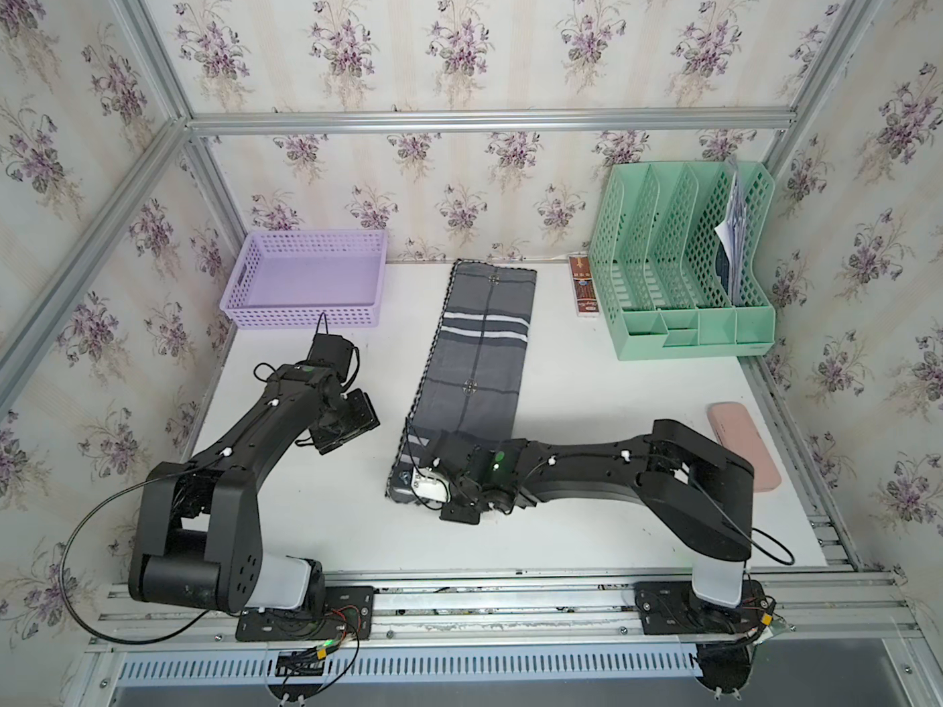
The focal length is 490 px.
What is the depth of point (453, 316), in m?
1.124
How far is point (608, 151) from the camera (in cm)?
105.7
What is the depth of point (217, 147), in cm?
101.8
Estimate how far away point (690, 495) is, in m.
0.466
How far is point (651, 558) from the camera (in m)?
0.824
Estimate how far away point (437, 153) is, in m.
1.055
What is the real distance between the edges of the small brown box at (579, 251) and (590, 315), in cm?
19.2
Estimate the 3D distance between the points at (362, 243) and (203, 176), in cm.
36.7
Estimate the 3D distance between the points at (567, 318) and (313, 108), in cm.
69.7
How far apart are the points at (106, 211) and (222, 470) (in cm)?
54.0
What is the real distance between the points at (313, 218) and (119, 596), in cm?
79.5
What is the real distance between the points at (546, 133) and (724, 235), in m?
0.407
